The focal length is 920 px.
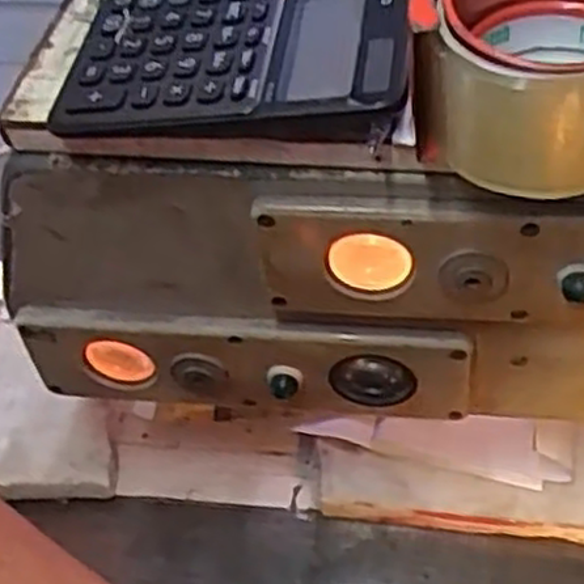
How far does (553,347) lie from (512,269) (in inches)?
2.85

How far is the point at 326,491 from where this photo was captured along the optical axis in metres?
0.573

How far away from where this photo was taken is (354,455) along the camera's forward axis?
58.6cm

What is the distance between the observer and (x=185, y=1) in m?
0.420

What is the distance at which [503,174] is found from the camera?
1.069 ft

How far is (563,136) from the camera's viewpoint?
1.007 ft

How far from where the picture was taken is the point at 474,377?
462 mm

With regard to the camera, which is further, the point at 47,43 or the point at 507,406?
the point at 507,406

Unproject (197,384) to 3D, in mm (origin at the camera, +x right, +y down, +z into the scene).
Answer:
(-50, 49, 490)

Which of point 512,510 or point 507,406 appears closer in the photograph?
point 507,406

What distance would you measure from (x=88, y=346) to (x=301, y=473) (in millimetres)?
189

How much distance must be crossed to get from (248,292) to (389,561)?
0.708 feet

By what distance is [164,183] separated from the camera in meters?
0.402

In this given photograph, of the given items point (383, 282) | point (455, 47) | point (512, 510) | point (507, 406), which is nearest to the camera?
point (455, 47)

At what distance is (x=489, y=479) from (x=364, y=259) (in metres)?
0.221

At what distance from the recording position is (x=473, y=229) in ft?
1.234

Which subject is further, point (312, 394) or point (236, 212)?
point (312, 394)

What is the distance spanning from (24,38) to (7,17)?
0.019 m

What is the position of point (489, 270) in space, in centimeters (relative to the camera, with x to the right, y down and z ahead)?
(8.4, -0.9, 38.9)

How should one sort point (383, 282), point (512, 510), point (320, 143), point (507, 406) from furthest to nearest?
point (512, 510), point (507, 406), point (383, 282), point (320, 143)

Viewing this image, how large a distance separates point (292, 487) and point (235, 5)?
0.316 m

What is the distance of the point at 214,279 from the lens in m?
0.437

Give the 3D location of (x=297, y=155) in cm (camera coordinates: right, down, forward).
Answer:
(0.3, -5.6, 37.7)
